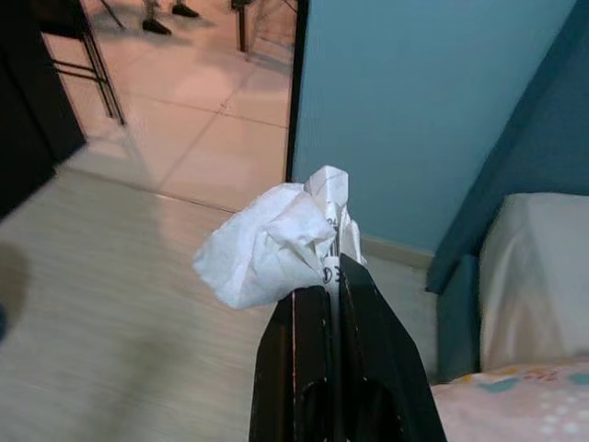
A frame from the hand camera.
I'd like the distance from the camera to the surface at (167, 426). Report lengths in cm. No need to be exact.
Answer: roughly 78 cm
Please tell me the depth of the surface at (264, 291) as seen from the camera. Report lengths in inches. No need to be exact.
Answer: roughly 3 in
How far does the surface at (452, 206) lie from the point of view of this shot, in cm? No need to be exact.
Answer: roughly 91 cm
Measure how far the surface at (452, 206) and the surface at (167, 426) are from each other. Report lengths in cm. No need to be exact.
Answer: roughly 81 cm
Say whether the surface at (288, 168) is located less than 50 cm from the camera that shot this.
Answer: no
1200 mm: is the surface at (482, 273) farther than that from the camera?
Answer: no
